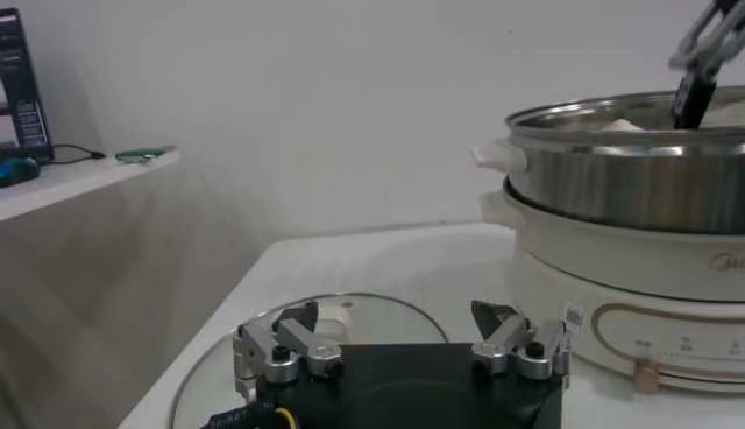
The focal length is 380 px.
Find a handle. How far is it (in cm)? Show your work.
Location: (501, 155)
Edges: (473, 156), (526, 156)
Size in pixels = 526 − 473 = 53 px
Actual size ≈ 5.2 cm
Depth = focal length × actual size ÷ size in pixels = 380 × 5.2 ÷ 53 = 37.3 cm
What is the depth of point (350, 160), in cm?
71.8
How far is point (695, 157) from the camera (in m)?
0.249
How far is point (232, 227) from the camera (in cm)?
78.8
